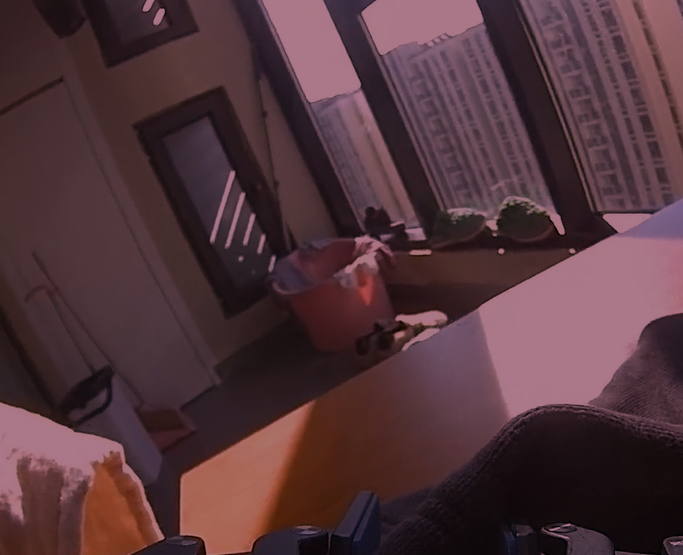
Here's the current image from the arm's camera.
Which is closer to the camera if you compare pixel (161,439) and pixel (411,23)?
pixel (411,23)
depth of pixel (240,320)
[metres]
2.6 m
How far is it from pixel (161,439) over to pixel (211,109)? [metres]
1.5 m
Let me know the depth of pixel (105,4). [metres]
2.3 m
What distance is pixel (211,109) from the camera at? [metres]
2.5 m
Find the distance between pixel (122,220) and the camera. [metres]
2.3 m
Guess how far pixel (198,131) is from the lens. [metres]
2.5 m
